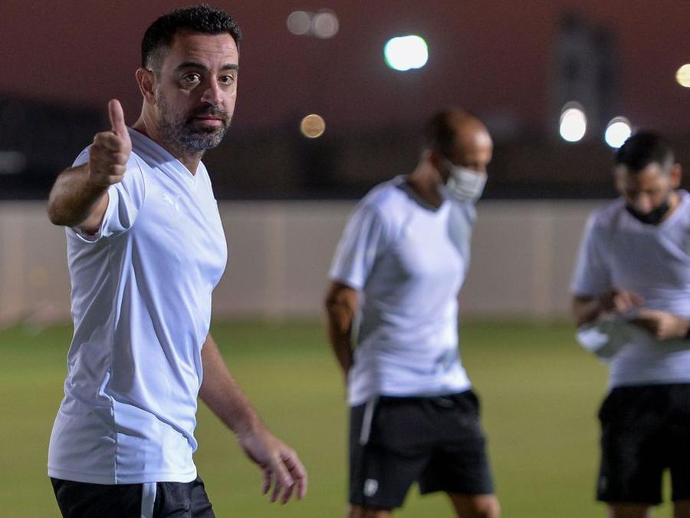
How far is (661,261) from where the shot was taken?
23.7 feet

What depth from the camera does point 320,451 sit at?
12334 millimetres

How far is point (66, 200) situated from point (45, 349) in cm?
2011

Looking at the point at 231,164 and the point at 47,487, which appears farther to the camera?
the point at 231,164

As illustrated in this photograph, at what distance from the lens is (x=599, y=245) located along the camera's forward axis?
7.47 meters

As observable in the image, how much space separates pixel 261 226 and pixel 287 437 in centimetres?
1971

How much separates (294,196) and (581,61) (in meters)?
17.2

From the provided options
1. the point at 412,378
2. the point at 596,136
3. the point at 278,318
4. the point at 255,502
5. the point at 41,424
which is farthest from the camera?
the point at 596,136

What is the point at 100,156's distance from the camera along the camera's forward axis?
11.9 ft

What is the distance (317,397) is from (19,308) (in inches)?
678

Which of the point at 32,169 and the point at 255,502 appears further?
the point at 32,169

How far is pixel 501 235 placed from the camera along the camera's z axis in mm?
32045

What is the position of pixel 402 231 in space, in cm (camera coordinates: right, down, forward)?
(27, -13, 713)

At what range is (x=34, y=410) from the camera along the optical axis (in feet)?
50.0

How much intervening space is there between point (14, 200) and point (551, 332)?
16.5 m

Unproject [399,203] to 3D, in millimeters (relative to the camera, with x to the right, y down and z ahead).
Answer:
(258, -259, 7193)

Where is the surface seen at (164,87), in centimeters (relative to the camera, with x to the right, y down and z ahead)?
(-49, -47, 416)

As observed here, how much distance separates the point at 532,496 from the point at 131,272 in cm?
663

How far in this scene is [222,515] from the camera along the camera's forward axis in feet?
30.6

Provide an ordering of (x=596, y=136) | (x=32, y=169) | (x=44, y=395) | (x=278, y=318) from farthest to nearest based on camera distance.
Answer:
(x=32, y=169)
(x=596, y=136)
(x=278, y=318)
(x=44, y=395)

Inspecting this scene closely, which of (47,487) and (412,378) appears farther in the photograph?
(47,487)

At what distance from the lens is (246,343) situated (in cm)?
2452

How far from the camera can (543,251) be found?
31903 mm
